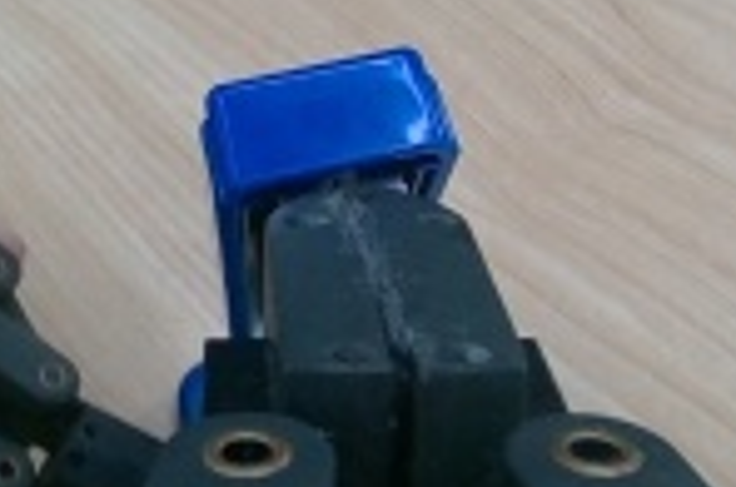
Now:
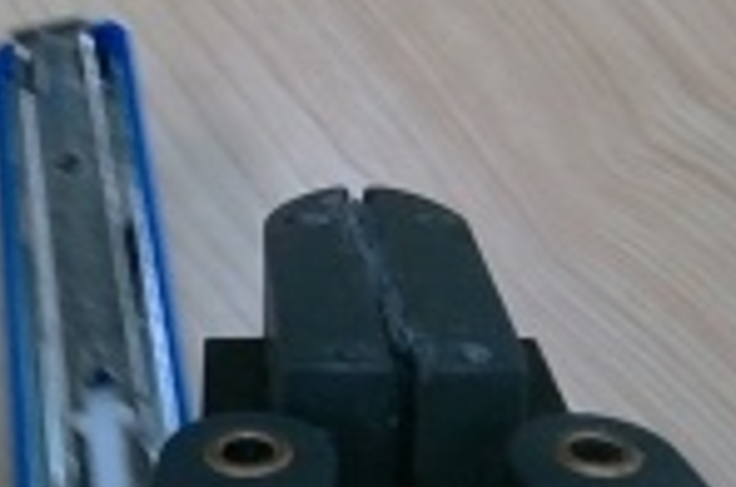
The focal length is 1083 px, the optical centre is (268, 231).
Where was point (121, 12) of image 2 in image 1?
[214, 61]
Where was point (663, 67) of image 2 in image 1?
[610, 77]
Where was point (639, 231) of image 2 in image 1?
[602, 172]
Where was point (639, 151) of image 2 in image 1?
[598, 126]
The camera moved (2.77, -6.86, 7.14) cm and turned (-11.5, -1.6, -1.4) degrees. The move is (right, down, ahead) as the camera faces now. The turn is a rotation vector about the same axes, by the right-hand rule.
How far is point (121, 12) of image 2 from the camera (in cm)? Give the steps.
Same point in image 1: (214, 61)
Lens distortion: small
Corrected for the turn = (214, 61) rotated by (11.5, 1.6, 1.4) degrees = (249, -173)
Parallax in y = -173 - 12 = -185 px
Pixels from centre = -173 - 231 = -404 px
Depth = (focal length * move down - pixels from centre * move ahead) / parallax = (1083 * (-6.86) - (-404) * 7.14) / (-185) = (-7429.38 - (-2884.56)) / (-185) = -4544.82 / (-185) = 24.6 cm
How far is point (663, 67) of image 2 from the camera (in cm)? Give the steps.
Same point in image 1: (610, 77)
Lens distortion: small
Corrected for the turn = (610, 77) rotated by (11.5, 1.6, 1.4) degrees = (669, -148)
Parallax in y = -148 - 67 = -215 px
Pixels from centre = -148 - 231 = -379 px
Depth = (focal length * move down - pixels from centre * move ahead) / parallax = (1083 * (-6.86) - (-379) * 7.14) / (-215) = (-7429.38 - (-2706.06)) / (-215) = -4723.32 / (-215) = 22.0 cm
